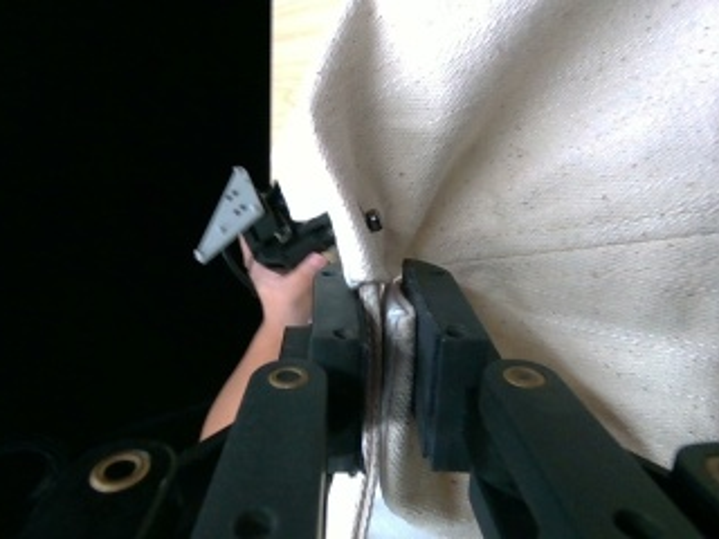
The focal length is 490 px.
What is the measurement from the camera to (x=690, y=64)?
0.170m

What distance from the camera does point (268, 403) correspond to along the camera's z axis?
0.224ft

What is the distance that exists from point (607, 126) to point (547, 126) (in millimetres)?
21

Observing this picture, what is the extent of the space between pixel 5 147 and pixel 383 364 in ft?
3.883

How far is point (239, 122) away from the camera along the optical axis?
117.8 cm

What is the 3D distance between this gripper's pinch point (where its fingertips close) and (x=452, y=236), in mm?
63

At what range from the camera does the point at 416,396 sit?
0.304 feet

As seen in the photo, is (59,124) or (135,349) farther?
(135,349)

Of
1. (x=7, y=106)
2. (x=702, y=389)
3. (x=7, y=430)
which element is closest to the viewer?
(x=702, y=389)

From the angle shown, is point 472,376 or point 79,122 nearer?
point 472,376

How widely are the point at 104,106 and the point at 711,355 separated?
1166 mm

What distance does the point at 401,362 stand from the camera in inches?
3.67

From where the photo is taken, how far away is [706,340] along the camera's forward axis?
16.5cm

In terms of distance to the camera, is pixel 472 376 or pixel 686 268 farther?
pixel 686 268

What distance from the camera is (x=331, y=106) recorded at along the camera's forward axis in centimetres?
11.3

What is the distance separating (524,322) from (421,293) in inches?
3.54

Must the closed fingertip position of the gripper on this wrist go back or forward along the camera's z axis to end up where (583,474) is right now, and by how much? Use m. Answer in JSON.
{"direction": "back", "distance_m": 0.055}

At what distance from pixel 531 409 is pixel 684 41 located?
0.165 metres

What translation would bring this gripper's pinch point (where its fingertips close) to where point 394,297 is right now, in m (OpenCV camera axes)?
(0.004, -0.001, -0.012)

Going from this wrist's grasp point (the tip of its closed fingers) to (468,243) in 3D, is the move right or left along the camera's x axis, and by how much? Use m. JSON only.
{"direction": "right", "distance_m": 0.033}

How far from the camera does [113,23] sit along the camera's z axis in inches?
39.26

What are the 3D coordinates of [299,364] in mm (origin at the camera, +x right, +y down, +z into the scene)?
(-9, 15, 77)

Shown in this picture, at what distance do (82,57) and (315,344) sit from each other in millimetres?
1167

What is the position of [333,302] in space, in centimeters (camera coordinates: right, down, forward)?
(-0.5, 0.6, 9.5)

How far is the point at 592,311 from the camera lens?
172 millimetres

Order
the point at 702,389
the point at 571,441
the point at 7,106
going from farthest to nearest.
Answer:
the point at 7,106 → the point at 702,389 → the point at 571,441

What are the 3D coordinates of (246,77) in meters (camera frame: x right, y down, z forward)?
(-0.271, -0.459, 1.152)
